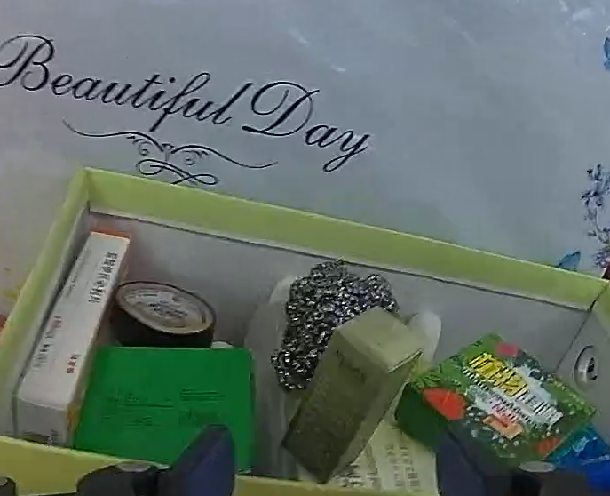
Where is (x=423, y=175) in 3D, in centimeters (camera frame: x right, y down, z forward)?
(5.5, -3.4, 30.4)

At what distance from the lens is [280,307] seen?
302 mm

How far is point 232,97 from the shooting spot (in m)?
0.278

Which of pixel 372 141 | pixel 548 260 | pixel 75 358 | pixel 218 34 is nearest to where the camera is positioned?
pixel 75 358

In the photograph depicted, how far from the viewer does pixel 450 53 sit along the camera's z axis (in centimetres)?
27.7

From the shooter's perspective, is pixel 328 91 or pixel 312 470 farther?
pixel 328 91

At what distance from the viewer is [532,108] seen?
0.291 metres

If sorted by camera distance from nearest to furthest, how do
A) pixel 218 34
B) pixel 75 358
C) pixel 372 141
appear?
1. pixel 75 358
2. pixel 218 34
3. pixel 372 141

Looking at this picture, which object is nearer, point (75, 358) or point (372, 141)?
point (75, 358)

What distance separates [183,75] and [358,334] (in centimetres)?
14.1

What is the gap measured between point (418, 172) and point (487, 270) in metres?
0.064

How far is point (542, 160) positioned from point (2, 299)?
28.4 centimetres

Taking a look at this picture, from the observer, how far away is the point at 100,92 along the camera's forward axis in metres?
0.273

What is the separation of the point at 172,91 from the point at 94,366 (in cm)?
12.1

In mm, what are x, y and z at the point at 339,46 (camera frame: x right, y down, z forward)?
(14, -86, 272)

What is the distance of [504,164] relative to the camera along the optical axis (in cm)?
30.4

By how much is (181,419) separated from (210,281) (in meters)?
0.106

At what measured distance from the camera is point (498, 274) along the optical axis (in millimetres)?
325

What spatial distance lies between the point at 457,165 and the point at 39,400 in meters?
0.209

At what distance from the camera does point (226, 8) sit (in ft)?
0.854

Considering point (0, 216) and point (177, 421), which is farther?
point (0, 216)

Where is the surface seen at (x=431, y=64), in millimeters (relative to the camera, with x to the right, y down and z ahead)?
(55, -81, 278)

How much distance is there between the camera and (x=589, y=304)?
339mm
